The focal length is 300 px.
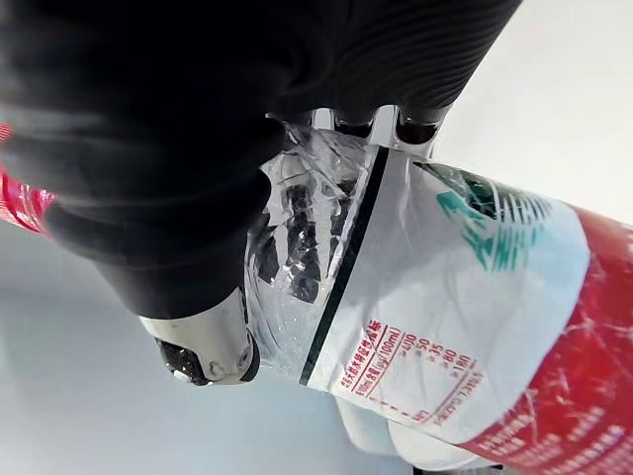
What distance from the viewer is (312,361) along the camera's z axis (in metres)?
0.087

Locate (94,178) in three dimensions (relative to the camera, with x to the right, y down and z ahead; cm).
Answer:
(-3.4, -1.1, 4.8)

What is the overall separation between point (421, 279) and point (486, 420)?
41 mm

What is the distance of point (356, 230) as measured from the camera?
0.080m

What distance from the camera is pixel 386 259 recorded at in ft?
0.256

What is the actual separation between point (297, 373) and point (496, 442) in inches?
2.30

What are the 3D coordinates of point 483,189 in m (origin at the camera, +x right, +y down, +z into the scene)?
(0.050, -0.017, 0.087)

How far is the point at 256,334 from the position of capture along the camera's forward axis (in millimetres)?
91

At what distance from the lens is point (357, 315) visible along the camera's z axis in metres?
0.078

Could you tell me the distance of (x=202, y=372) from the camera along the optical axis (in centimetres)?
7.8

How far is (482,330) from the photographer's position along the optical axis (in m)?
0.074

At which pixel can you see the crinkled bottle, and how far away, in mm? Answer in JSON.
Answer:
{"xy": [444, 316], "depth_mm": 76}

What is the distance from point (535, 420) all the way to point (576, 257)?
0.042 meters

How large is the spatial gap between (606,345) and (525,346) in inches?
0.53

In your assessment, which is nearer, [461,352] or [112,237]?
[112,237]

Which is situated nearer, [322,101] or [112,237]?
[112,237]

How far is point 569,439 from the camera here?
0.076 m
